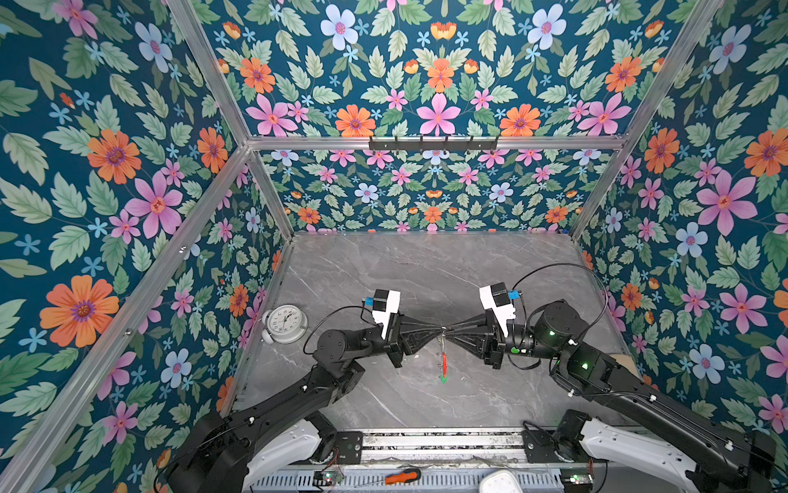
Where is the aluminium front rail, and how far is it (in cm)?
(482, 448), 76.3 cm
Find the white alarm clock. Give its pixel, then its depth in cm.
(282, 324), 92.7 cm
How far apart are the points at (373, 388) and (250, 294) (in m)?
0.528
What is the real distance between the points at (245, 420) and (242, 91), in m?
0.850
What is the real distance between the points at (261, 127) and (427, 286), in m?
0.734
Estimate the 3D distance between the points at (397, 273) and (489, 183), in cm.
47.0
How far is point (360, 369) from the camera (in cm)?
60.8
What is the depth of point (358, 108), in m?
0.878
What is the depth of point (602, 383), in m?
0.485
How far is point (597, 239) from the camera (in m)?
1.128
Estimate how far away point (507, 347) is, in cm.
54.0
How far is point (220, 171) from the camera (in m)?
0.844
